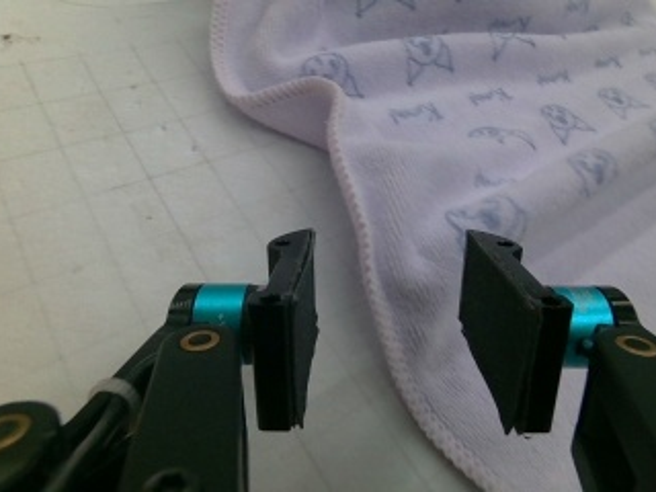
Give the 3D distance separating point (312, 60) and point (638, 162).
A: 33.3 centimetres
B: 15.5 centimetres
B
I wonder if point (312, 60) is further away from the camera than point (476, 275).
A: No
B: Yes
B
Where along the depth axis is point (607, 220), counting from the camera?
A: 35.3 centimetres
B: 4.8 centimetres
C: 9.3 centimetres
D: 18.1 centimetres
D
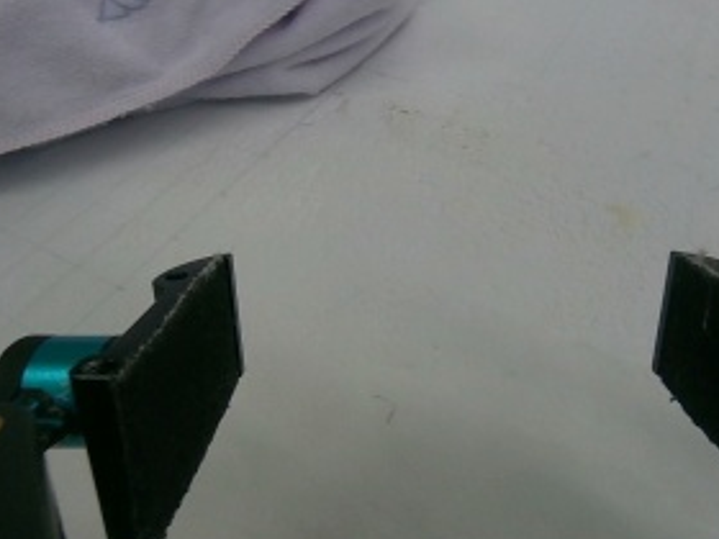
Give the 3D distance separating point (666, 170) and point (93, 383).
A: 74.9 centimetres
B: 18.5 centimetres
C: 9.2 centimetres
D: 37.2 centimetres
B
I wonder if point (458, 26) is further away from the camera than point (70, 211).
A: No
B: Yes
B
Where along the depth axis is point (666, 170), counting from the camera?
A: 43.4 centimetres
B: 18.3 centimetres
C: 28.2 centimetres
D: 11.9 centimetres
B
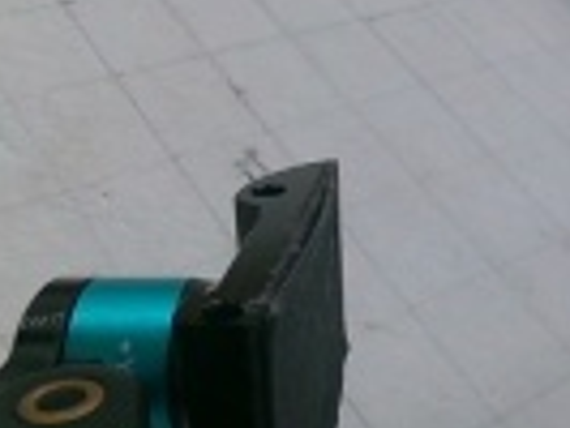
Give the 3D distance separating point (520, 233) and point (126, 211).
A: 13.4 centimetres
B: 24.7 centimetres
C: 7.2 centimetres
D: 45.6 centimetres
C
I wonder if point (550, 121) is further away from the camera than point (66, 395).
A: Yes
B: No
A
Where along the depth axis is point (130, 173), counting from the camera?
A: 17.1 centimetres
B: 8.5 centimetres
A
